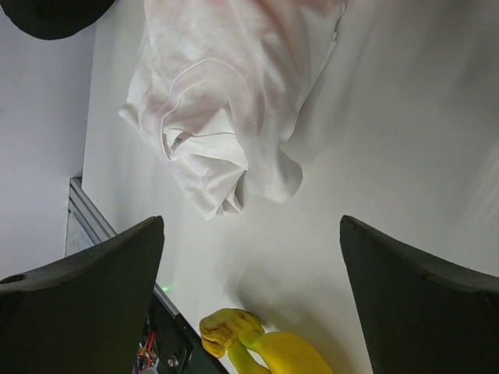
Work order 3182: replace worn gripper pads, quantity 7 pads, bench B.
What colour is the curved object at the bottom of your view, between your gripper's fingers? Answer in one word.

Yellow

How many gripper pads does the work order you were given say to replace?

The work order says to replace 7 pads.

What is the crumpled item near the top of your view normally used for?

It is a piece of fabric, of the kind normally used for wiping or covering things or for wearing.

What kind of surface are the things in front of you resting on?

A smooth, pale tabletop

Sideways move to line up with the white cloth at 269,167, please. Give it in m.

Should be 0.012 m right.

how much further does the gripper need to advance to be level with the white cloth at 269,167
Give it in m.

Around 0.056 m forward.

